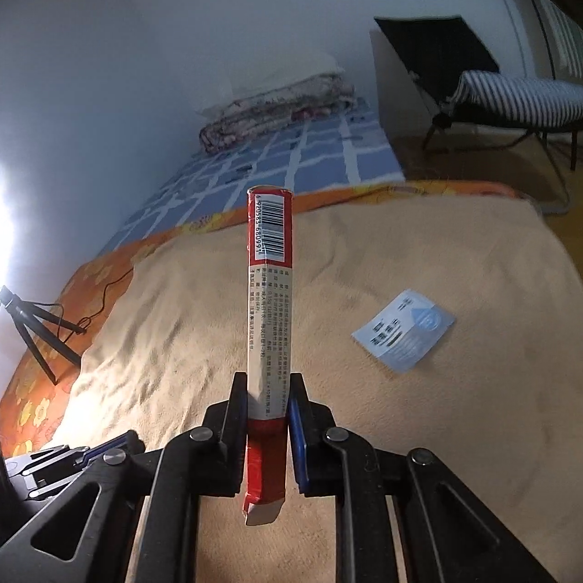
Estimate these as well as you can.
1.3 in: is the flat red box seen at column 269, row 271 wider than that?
No.
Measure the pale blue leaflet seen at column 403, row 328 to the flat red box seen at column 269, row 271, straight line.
About 16.5 cm.
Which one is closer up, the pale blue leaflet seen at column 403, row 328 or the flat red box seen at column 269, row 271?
The flat red box is closer.
